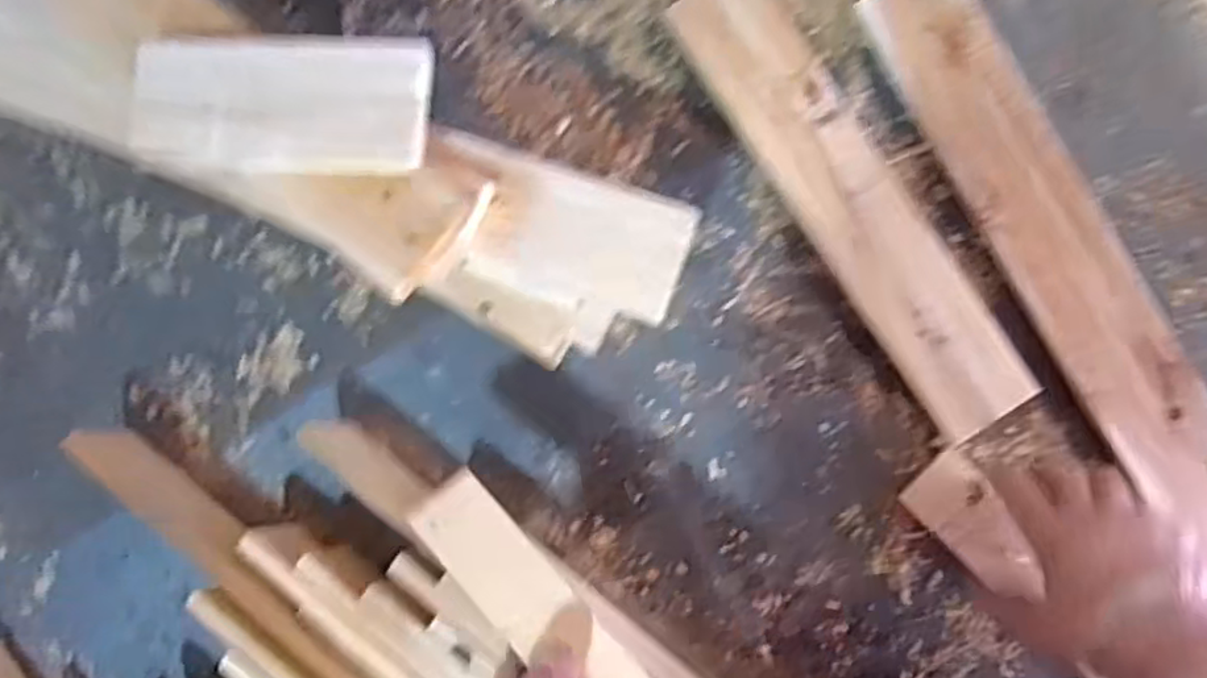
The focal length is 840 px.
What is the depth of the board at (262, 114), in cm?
46.5
